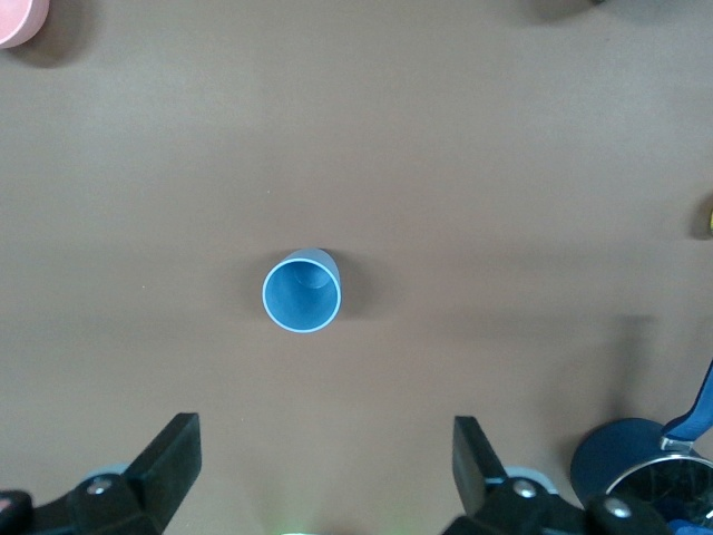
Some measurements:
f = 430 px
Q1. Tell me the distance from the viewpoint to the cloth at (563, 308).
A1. Not in view

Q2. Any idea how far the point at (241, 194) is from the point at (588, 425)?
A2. 55.0 centimetres

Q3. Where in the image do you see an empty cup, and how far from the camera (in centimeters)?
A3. (302, 290), 52.4 centimetres

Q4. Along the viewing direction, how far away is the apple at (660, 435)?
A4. Apple not visible

